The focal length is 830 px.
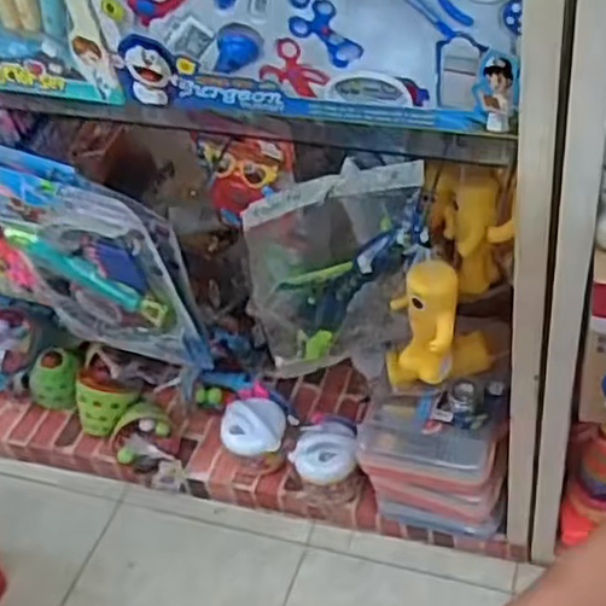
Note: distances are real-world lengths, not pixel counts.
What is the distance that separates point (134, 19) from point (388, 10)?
29.9 cm

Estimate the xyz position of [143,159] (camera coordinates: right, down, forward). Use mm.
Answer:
(-365, -341, 2015)

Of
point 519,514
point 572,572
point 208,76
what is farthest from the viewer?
point 519,514

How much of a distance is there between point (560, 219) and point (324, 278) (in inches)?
13.40

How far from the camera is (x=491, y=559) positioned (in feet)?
4.969

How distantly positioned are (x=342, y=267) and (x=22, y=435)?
0.936 metres

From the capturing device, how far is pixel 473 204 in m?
1.153

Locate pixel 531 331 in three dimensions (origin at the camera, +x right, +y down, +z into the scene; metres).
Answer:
(0.307, 0.038, 1.086)

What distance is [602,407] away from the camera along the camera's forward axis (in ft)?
3.567

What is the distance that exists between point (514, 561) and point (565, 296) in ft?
2.162

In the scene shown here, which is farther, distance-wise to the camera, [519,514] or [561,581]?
[519,514]

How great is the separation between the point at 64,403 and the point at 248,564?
1.615 ft

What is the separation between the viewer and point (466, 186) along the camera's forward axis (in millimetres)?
1132

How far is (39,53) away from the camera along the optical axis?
1.067 meters

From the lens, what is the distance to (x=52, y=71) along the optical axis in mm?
1074

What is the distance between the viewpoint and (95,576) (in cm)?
162.2

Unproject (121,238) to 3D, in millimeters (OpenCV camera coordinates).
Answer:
(-246, -94, 1211)

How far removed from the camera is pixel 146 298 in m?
1.304

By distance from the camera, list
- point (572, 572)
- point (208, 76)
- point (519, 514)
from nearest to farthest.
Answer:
point (572, 572), point (208, 76), point (519, 514)

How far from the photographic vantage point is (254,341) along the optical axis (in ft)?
5.841

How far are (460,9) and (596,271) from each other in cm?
36.0

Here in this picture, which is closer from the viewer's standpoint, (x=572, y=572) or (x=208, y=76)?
(x=572, y=572)
